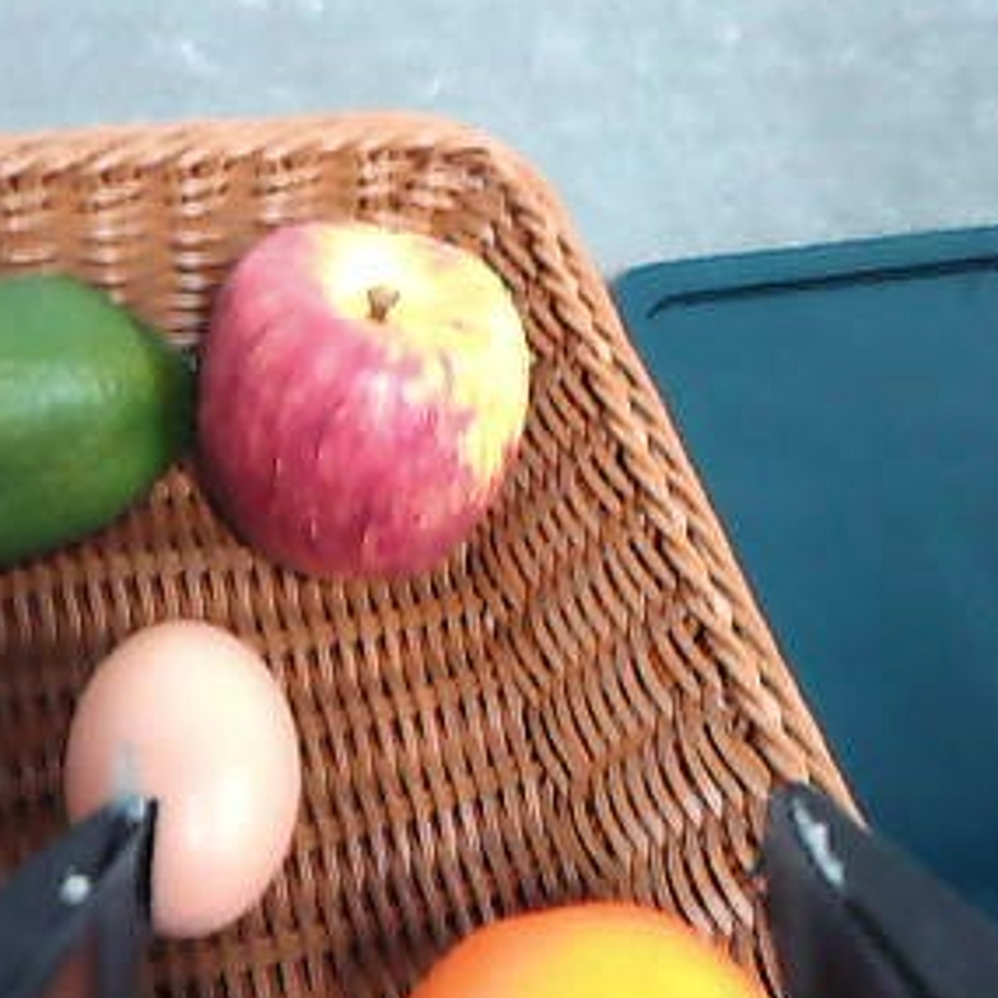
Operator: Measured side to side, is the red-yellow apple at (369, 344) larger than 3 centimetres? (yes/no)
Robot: yes
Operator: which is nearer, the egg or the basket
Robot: egg
